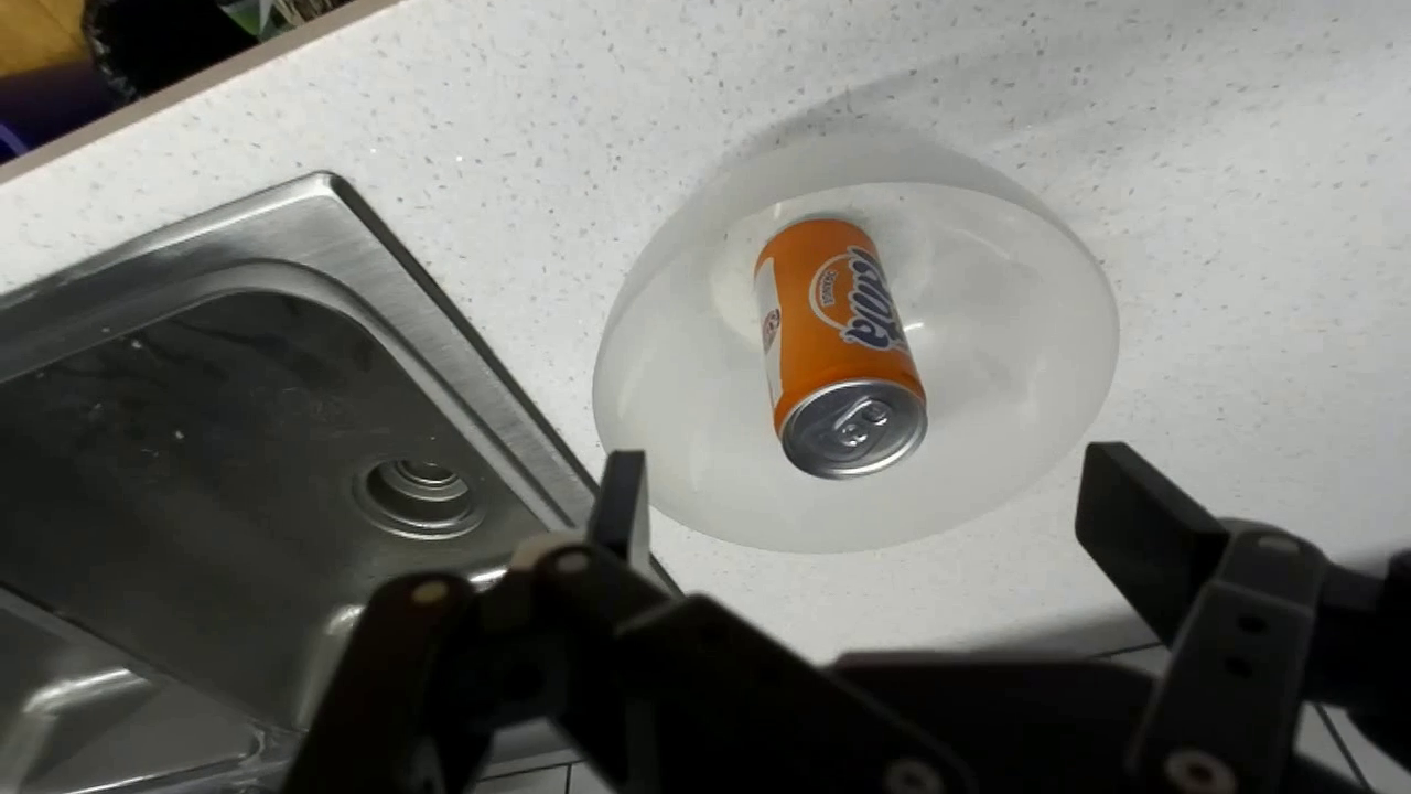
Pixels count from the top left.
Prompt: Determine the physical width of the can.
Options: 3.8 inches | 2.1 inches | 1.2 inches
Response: 2.1 inches

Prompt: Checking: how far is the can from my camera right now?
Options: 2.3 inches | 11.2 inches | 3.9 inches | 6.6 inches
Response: 11.2 inches

